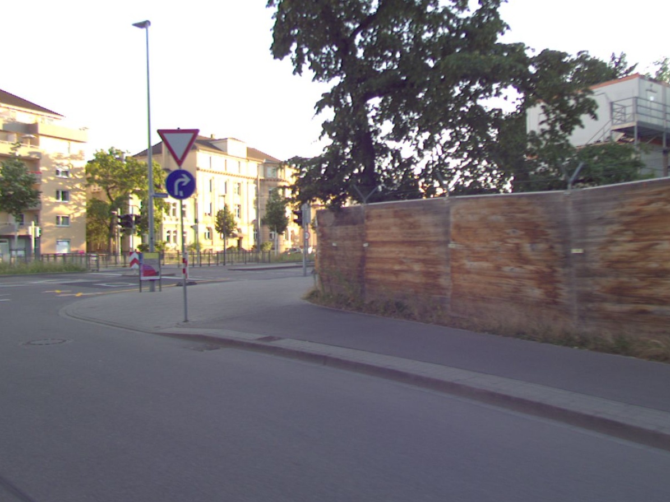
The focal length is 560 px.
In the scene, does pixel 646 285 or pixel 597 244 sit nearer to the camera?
pixel 646 285

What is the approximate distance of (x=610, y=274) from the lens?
739 centimetres

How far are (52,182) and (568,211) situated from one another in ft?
218

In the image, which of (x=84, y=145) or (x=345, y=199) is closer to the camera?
(x=345, y=199)

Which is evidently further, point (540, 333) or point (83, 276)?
point (83, 276)

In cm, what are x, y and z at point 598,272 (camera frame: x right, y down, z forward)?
(357, 29, 752)

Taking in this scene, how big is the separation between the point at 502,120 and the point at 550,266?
494 cm

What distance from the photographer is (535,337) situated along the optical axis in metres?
7.91

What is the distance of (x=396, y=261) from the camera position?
11.0 meters

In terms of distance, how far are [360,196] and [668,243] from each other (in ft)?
22.2

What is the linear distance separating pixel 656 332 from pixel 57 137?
68294mm

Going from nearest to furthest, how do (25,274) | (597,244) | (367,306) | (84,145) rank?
(597,244), (367,306), (25,274), (84,145)

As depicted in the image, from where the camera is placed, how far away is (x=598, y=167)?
38.2 feet

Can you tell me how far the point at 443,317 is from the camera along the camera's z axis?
31.9 feet

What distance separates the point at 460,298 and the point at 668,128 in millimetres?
19959

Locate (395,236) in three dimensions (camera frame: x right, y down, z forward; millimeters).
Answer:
(1195, -273, 10960)

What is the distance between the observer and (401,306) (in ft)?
35.3

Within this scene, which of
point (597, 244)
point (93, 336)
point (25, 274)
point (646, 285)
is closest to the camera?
point (646, 285)

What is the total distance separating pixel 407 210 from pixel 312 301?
4.05m

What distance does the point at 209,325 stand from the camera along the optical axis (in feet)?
34.1

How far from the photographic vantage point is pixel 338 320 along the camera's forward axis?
33.9ft

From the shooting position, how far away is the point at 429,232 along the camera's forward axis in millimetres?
10233

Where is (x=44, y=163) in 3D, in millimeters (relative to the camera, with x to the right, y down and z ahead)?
(-32420, -9491, 62928)
